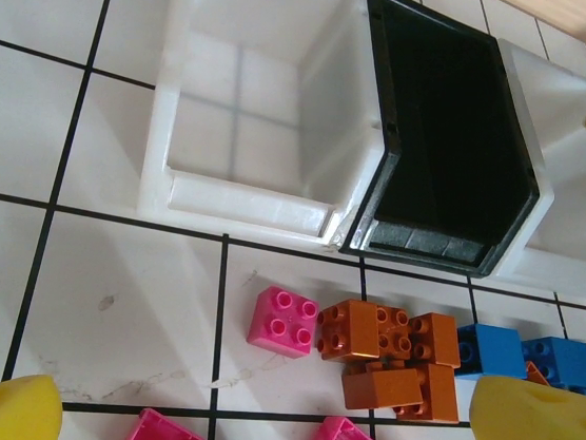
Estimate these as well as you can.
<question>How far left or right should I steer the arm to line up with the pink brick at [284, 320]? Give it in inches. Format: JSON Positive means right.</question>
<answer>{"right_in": 0.5}</answer>
